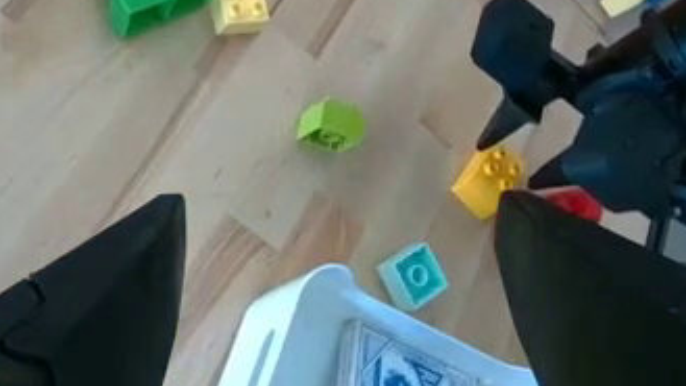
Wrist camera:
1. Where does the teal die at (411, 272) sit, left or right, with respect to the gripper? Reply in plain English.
The teal die at (411, 272) lies to the gripper's right.
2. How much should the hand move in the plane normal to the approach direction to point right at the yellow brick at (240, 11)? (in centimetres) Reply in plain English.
The alignment correction needed for the yellow brick at (240, 11) in the gripper's frame is 4.0 cm left and 3.9 cm down.
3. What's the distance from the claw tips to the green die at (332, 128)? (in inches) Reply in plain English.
From the fingertips, the distance to the green die at (332, 128) comes to 12.5 in.
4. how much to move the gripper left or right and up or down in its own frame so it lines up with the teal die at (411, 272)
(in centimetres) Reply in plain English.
The alignment correction needed for the teal die at (411, 272) in the gripper frame is 7.0 cm right and 19.5 cm down.
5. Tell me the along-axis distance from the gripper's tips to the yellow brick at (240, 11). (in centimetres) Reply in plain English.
Along the tool axis, the yellow brick at (240, 11) sits beyond the tool tip by 33.0 cm.
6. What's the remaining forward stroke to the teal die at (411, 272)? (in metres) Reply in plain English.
The approach-axis offset between the TCP and the teal die at (411, 272) is 0.272 m.
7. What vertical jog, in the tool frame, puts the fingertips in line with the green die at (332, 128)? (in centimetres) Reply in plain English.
The up/down offset of the green die at (332, 128) from the tool axis, in the gripper frame, is 10.6 cm down.
